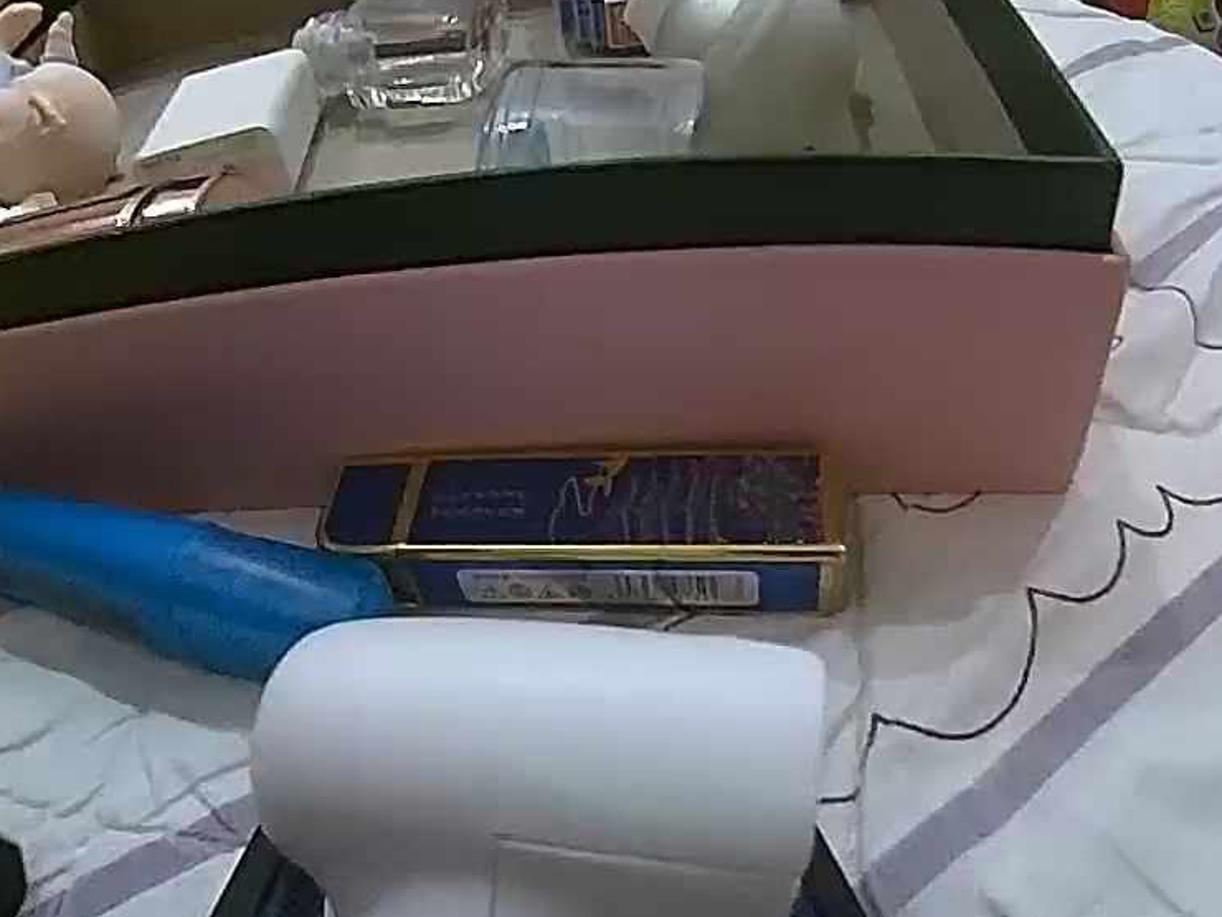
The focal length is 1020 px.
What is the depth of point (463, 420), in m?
0.153
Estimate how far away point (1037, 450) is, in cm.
14.2
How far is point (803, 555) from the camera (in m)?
0.137
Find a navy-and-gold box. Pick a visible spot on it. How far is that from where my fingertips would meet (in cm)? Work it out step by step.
Where the fingertips would meet: pixel (540, 875), depth ≈ 12.9 cm
Navy-and-gold box: pixel (464, 531), depth ≈ 14.9 cm
Ahead = object depth - fingertip depth = 14.9 - 12.9 = 2.0 cm
Right of the fingertips ≈ -1.1 cm
Down from the fingertips ≈ -4.6 cm
Total distance = √(ahead² + right² + down²) = √(2.0² + (-1.1)² + (-4.6)²) = 5.1 cm
